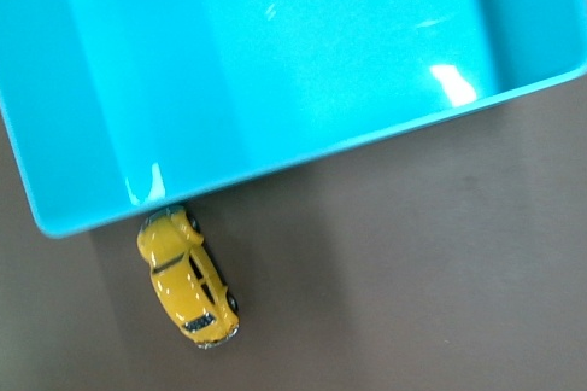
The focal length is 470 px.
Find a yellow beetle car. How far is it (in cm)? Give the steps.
Location: (188, 284)
Edges: (157, 293), (213, 265)
Span in the image = sqrt((213 - 157)**2 + (293 - 265)**2) = 63 px
True span ~ 4.7 cm
Depth = focal length * true span / span in the image = 470 * 4.7 / 63 = 35.1 cm
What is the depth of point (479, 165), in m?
0.326
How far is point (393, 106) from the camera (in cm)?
33.0
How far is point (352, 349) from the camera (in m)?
0.363
